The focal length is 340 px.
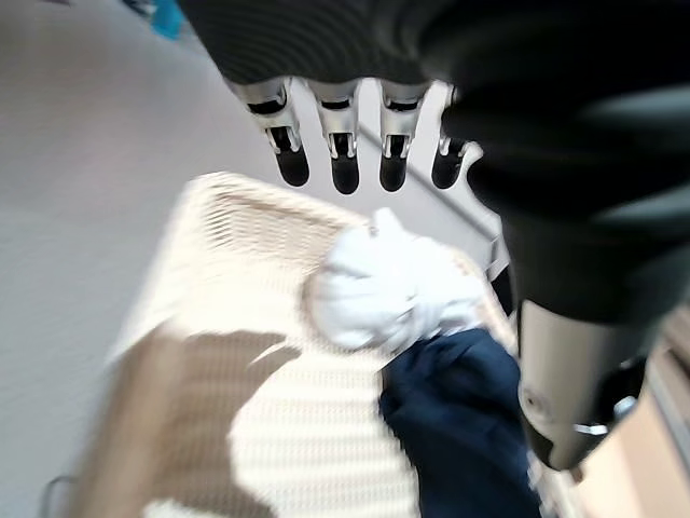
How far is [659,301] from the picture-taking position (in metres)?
0.055

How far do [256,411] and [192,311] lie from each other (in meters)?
0.098

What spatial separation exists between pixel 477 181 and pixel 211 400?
0.248 meters

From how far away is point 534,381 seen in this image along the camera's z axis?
0.079 m

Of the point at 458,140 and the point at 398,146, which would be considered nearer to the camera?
the point at 458,140

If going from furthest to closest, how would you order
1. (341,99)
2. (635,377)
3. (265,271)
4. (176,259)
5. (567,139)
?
(265,271) > (176,259) > (341,99) > (635,377) > (567,139)

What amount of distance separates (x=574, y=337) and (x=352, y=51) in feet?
0.231

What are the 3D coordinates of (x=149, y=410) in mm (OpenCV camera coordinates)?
(-113, 74, 189)

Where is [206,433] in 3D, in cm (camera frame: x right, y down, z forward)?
(-10.1, 10.7, 23.4)

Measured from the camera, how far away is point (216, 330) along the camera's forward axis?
0.279 metres

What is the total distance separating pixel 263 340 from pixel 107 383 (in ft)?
0.362

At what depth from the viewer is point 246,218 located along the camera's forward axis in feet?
1.073

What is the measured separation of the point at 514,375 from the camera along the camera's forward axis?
27.6 centimetres

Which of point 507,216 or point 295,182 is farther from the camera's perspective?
point 295,182

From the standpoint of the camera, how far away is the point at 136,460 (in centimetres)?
17.3

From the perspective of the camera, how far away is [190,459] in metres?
0.221

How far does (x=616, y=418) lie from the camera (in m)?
0.074

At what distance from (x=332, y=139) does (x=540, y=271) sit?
12.6cm

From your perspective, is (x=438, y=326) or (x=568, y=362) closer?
(x=568, y=362)

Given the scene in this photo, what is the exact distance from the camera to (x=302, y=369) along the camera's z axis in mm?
293

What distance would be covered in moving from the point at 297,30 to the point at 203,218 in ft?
0.807

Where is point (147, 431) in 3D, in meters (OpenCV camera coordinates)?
(-0.111, 0.082, 0.183)

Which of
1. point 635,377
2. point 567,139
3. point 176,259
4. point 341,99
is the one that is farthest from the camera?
point 176,259
